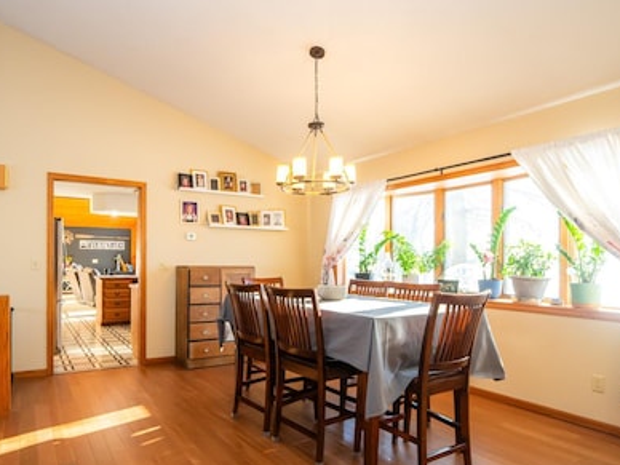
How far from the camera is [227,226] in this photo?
4855 millimetres

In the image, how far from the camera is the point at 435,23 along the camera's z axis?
2880 millimetres

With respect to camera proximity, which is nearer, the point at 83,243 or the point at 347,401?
the point at 347,401

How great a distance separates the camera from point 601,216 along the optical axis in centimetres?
318

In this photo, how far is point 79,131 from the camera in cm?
389

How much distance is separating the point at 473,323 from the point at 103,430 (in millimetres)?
2336

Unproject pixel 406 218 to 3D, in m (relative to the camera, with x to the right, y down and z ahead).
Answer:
(0.98, -0.14, 4.79)

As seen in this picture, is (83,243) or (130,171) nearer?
(130,171)

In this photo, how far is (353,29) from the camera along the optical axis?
3.02 meters

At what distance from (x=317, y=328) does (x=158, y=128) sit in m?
3.20

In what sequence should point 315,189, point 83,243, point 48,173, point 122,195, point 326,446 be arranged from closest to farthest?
1. point 326,446
2. point 315,189
3. point 48,173
4. point 122,195
5. point 83,243

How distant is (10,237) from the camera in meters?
3.46

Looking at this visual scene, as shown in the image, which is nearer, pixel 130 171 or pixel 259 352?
pixel 259 352

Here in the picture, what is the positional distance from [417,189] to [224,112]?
85.3 inches

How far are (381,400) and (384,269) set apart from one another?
2.76 metres

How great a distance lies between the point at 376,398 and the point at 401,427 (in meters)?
1.03

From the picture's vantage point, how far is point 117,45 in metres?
3.58

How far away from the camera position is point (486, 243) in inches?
160

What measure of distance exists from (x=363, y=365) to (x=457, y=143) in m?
2.66

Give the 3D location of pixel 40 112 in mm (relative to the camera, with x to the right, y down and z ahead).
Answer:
(-2594, -1155, 3677)

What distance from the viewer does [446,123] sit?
400 cm

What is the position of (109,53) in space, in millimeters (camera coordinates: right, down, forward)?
(-1891, -1671, 3723)

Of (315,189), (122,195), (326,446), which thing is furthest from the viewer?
(122,195)
